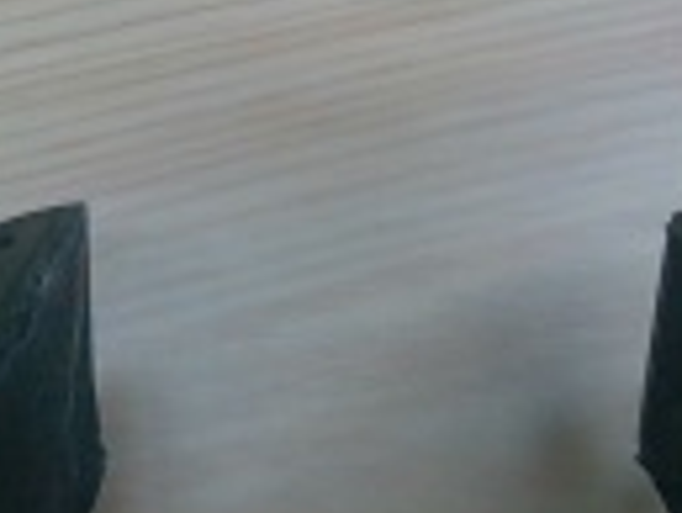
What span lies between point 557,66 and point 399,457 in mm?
51

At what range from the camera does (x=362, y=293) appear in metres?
0.120

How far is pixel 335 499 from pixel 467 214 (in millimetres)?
35

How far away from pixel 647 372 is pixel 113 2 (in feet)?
0.240

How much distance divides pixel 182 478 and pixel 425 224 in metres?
0.037

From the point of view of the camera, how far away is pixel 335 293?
0.119 metres

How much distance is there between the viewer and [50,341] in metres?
0.082

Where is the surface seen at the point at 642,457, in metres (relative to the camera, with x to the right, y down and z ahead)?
(0.029, 0.019, 0.113)

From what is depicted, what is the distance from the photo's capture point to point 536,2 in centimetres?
13.9

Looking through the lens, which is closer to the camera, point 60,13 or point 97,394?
point 97,394

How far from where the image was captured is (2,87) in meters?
0.128

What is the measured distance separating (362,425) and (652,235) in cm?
3.8

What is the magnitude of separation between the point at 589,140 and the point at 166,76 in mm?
48

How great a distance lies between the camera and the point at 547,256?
0.123 meters

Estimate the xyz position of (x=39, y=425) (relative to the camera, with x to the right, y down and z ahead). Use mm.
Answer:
(-21, 12, 79)

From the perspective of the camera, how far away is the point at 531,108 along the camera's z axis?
13.2 cm

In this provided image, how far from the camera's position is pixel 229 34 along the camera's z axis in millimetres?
133

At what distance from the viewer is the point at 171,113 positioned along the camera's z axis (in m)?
0.128

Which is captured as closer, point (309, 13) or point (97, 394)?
point (97, 394)

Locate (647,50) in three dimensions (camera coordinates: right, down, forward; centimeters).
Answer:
(3.5, -2.4, 13.6)
